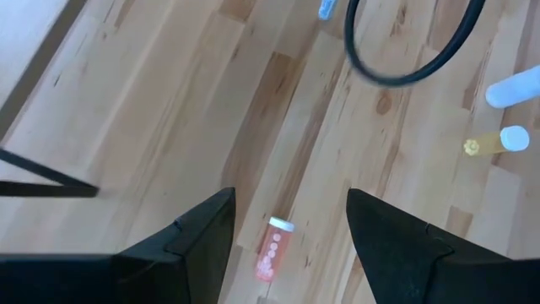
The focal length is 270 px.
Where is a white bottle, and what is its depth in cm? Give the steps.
Pixel: (512, 91)
Edge pixels: (510, 77), (520, 102)
Apparent size = √((520 - 510)² + (102 - 77)²) = 27 px
True size ≈ 3.3 cm
Distance from the camera = focal length · true size / apparent size = 270 · 3.3 / 27 = 33.0 cm
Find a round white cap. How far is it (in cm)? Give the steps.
Pixel: (515, 134)
Edge pixels: (515, 126), (515, 151)
Apparent size = 151 - 126 = 25 px
True size ≈ 2.7 cm
Distance from the camera = focal length · true size / apparent size = 270 · 2.7 / 25 = 29.2 cm
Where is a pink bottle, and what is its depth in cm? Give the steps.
Pixel: (280, 228)
Edge pixels: (263, 279), (283, 219)
Apparent size = √((283 - 263)² + (279 - 219)²) = 63 px
True size ≈ 6.9 cm
Distance from the camera = focal length · true size / apparent size = 270 · 6.9 / 63 = 29.6 cm
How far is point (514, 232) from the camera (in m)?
0.33
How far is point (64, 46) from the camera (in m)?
0.31
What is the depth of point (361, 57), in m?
0.35
